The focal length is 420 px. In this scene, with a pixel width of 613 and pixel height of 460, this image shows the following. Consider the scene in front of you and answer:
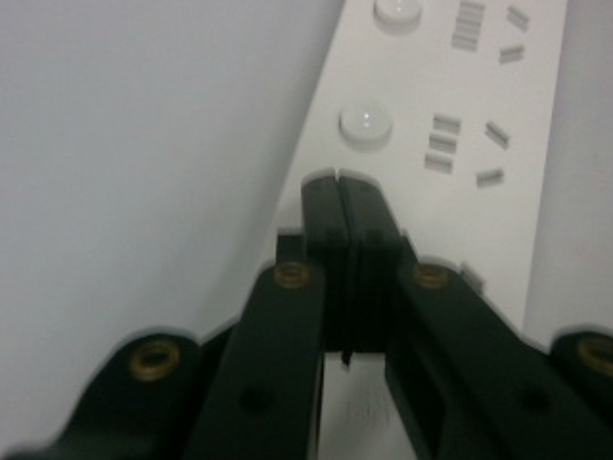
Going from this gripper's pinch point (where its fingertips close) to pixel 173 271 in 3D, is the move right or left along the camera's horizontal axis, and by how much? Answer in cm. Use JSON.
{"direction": "left", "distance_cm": 5.0}

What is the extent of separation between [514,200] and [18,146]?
0.17 m

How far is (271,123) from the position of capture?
6.12 inches

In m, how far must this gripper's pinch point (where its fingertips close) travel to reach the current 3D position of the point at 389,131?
0.03

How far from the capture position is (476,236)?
10.9 cm

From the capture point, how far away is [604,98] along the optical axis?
0.15m

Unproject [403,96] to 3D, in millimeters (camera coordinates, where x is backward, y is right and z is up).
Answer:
(-122, 29, 39)

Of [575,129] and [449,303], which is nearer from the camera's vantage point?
[449,303]

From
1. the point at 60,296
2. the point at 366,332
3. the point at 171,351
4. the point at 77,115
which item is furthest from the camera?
the point at 77,115

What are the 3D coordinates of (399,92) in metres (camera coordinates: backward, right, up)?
(-0.123, 0.028, 0.041)

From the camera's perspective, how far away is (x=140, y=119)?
15.8 cm

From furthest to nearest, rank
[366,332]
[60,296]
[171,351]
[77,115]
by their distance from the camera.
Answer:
[77,115], [60,296], [366,332], [171,351]

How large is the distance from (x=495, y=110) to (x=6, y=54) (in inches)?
7.39

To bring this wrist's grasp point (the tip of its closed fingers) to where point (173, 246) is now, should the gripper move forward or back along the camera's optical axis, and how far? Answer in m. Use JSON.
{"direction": "forward", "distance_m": 0.034}

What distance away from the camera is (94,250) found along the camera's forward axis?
14.2cm

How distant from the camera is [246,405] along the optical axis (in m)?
0.05

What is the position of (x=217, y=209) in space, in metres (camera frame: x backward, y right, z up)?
(-0.146, -0.031, 0.007)

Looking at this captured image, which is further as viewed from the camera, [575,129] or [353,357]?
[575,129]

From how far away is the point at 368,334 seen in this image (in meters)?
0.09

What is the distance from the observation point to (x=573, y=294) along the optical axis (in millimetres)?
132

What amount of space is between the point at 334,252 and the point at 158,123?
0.11 meters

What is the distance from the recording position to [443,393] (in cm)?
6.0

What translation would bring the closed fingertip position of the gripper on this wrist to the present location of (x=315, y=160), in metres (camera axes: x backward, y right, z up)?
(-0.009, -0.003, 0.015)

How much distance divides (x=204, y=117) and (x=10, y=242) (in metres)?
0.08

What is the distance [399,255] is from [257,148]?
0.286ft

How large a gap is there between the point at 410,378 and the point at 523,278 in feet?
0.17

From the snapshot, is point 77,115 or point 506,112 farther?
point 77,115
